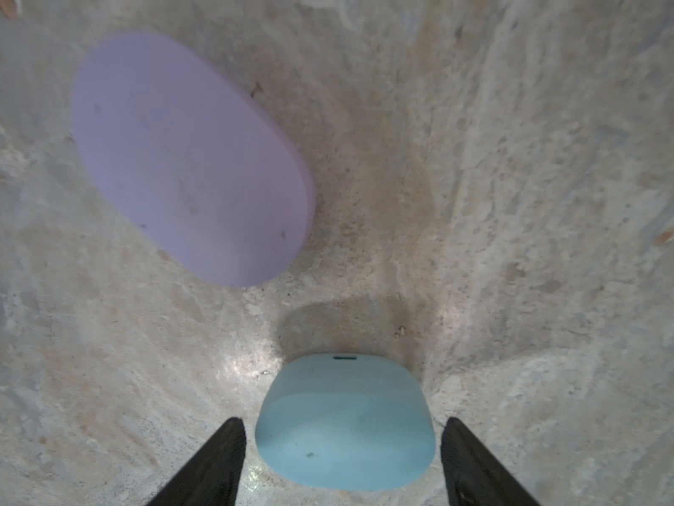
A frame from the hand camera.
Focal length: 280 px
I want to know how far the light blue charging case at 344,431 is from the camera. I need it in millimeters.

In this image, the depth of the light blue charging case at 344,431 is roughly 83 millimetres.

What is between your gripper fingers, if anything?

A light blue rounded object

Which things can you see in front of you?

I can see a lilac rounded object, a light blue rounded object and my two dark gripper fingertips over a mottled stone-like surface.

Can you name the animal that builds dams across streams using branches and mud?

The beaver

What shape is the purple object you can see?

It is a smooth, elongated oval.

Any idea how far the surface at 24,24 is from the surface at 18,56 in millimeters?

The real-world distance between the surface at 24,24 and the surface at 18,56 is approximately 8 millimetres.

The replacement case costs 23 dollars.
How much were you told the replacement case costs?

23 dollars

